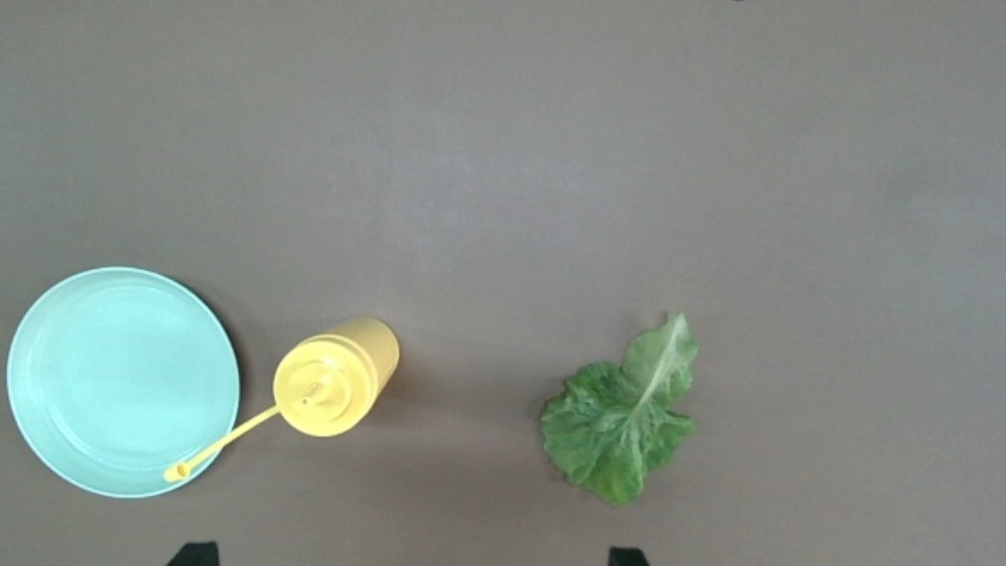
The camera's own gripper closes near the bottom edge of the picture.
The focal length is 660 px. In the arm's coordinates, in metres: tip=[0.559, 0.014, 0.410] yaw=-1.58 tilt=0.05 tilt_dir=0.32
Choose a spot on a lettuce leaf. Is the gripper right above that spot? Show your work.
Lettuce leaf: at (623, 415)
Spot straight below the gripper: (455, 359)
Offset right in the image ≈ 0.141 m
Offset up in the image ≈ -0.047 m
Image right, in the arm's axes = (cos(yaw), sin(yaw)) = (cos(-1.58), sin(-1.58)) = (-0.009, -1.000)
Image up, in the arm's axes = (-sin(yaw), cos(yaw)) = (1.000, -0.009)
Move = offset right × image right + offset up × image up = 0.141 × (-0.009, -1.000) + (-0.047) × (1.000, -0.009) = (-0.048, -0.141) m
New position = tip + move = (0.559, 0.014) + (-0.048, -0.141) = (0.511, -0.127) m
Distance to move = √((-0.048)² + (-0.141)²) = 0.149 m
Lined up (within 0.02 m)? 0.149 ≥ 0.02, so no
